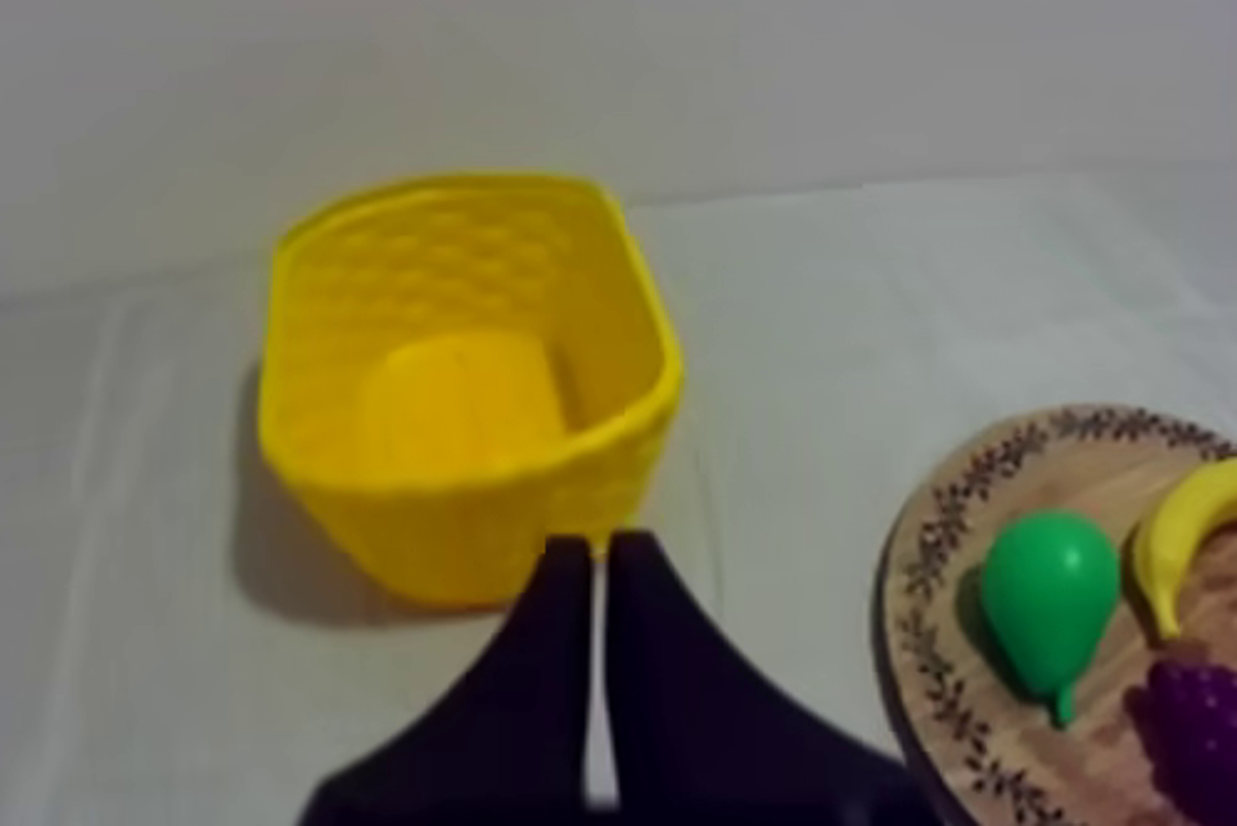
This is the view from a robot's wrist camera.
Is the yellow basket at (472, 370) too wide for a 11 cm grip? -> yes
Which way along the image's horizontal axis does the yellow basket at (472, 370) need to go to meet the banana? Reply with left or right. -> right
